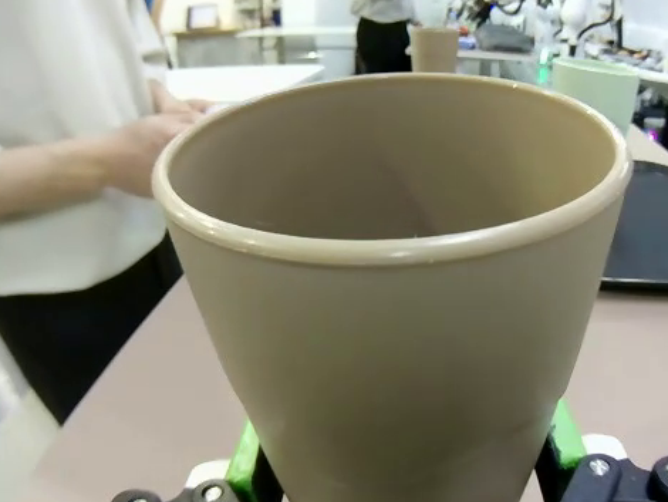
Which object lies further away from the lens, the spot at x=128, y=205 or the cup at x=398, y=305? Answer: the spot at x=128, y=205
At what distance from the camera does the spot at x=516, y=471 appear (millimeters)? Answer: about 90 mm
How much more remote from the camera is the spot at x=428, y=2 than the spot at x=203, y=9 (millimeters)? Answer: about 643 mm
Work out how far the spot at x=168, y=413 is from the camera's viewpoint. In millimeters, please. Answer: about 288 mm
